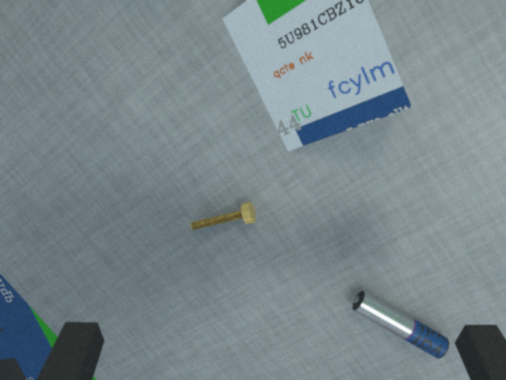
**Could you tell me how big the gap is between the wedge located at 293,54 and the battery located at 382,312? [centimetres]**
7.2 centimeters

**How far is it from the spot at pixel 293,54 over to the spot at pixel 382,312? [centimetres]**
11.6 centimeters

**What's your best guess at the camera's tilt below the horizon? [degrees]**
68 deg

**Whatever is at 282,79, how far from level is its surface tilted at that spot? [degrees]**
26 deg

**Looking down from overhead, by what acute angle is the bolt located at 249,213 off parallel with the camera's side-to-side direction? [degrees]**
18 deg

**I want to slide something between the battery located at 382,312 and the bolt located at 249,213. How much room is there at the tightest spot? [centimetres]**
5.7 centimeters

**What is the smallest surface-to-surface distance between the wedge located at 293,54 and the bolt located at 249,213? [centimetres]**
2.8 centimeters

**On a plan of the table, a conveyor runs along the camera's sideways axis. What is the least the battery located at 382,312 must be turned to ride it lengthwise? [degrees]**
28 deg

